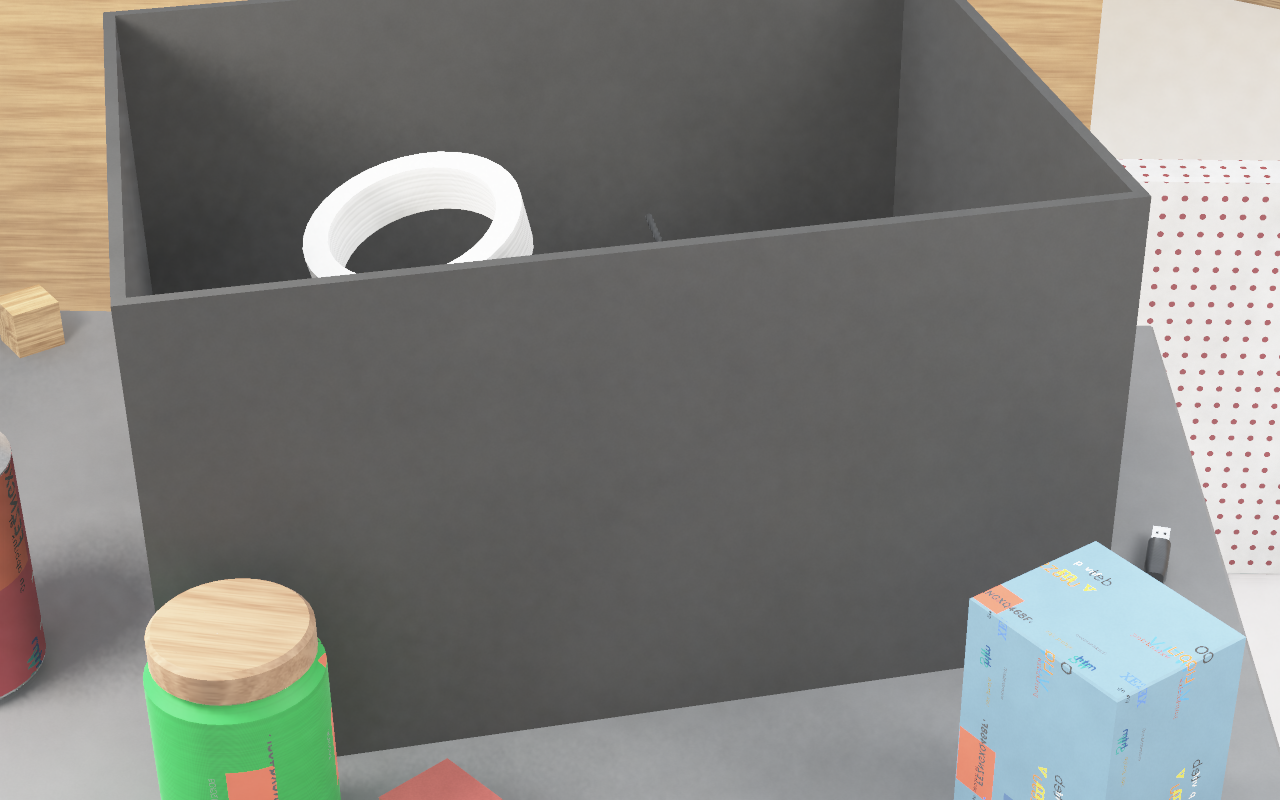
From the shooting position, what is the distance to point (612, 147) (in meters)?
1.158

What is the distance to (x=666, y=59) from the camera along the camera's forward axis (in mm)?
1140

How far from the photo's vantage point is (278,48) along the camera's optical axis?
3.590ft

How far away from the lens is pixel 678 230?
46.84 inches

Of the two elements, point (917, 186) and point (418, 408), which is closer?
point (418, 408)

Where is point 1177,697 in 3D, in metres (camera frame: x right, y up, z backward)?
(0.189, -0.104, -0.798)

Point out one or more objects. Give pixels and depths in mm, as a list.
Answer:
- plug (1158, 554): 1044 mm
- jar (240, 696): 822 mm

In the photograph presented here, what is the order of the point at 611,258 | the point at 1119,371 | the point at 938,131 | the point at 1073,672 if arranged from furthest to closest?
the point at 938,131 > the point at 1119,371 > the point at 611,258 > the point at 1073,672

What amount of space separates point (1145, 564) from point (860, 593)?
0.161m

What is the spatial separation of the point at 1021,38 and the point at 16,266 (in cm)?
73.9

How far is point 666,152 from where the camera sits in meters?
1.166

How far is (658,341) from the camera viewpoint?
2.874 feet

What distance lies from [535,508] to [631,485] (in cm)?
3.9

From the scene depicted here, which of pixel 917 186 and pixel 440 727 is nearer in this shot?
pixel 440 727

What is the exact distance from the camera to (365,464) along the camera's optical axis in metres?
0.876

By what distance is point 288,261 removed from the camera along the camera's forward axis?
45.34 inches

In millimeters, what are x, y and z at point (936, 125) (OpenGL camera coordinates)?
(146, 136, -1123)

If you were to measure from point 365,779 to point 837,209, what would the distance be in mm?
432
